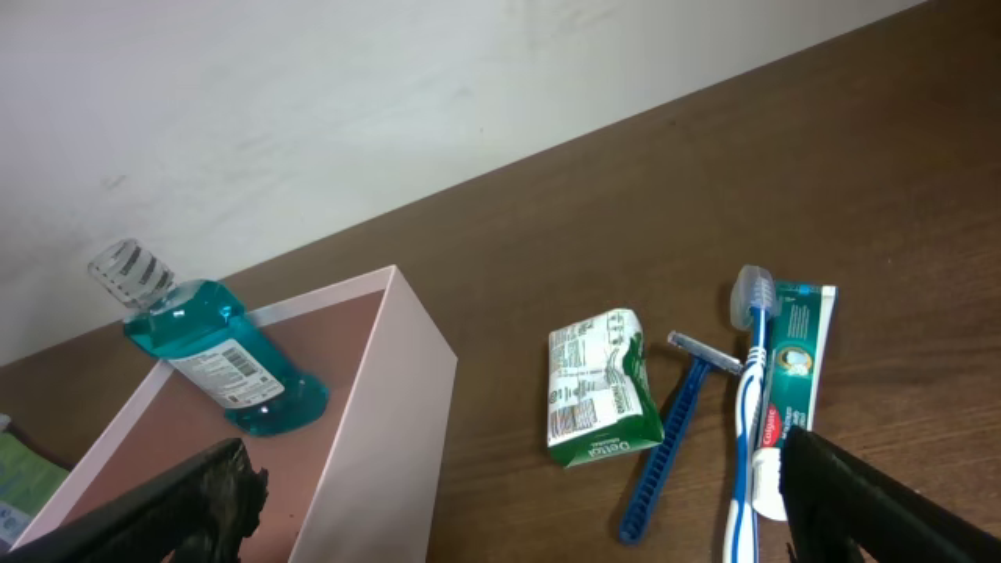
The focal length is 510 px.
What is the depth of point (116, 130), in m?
0.597
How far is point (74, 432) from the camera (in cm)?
53.7
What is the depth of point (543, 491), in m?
0.267
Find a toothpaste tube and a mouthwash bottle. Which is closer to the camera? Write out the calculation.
Toothpaste tube: pixel (801, 326), depth ≈ 26.5 cm
Mouthwash bottle: pixel (190, 326), depth ≈ 31.8 cm
Depths: 26.5 < 31.8
Closer to the camera: toothpaste tube
